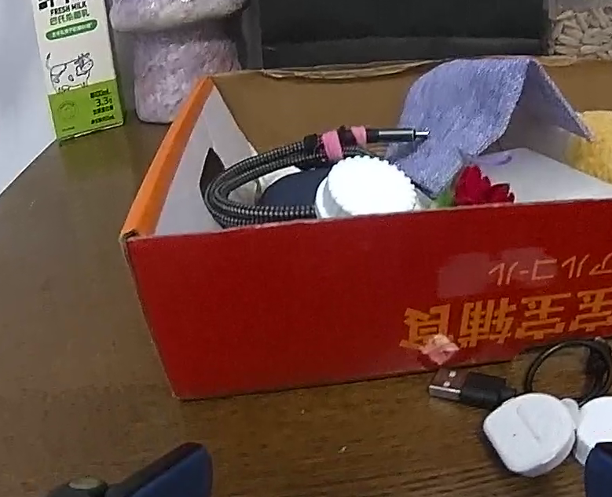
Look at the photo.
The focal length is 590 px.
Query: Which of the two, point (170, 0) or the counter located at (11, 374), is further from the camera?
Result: Point (170, 0) is more distant.
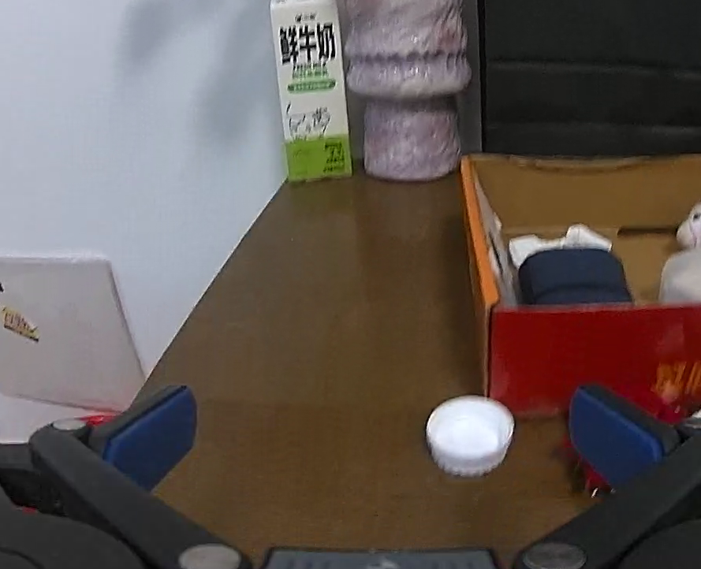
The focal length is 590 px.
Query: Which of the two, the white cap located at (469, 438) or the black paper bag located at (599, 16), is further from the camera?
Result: The black paper bag is more distant.
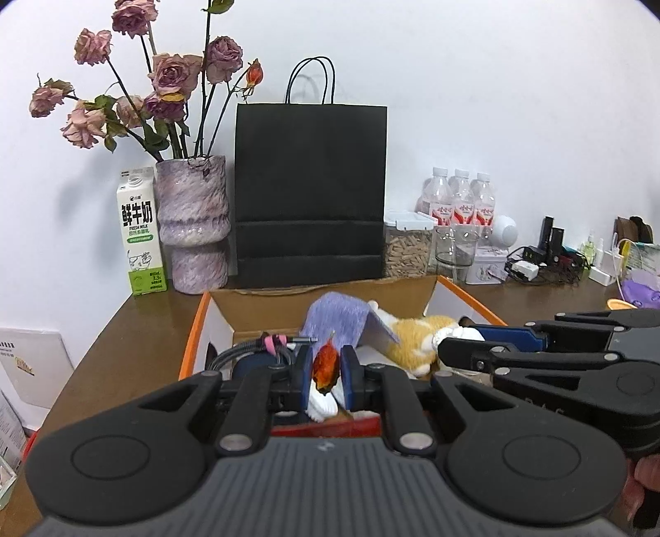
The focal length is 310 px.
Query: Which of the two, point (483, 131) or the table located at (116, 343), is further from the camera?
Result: Point (483, 131) is more distant.
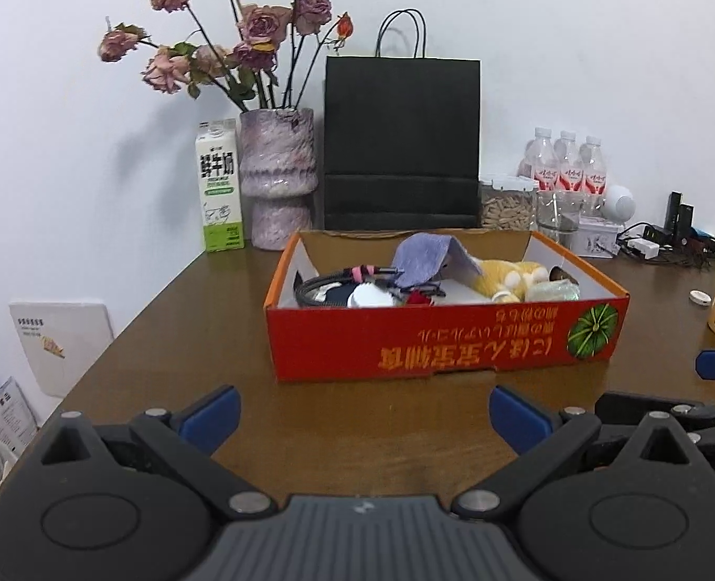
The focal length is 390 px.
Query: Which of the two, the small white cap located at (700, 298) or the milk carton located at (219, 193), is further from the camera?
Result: The milk carton is more distant.
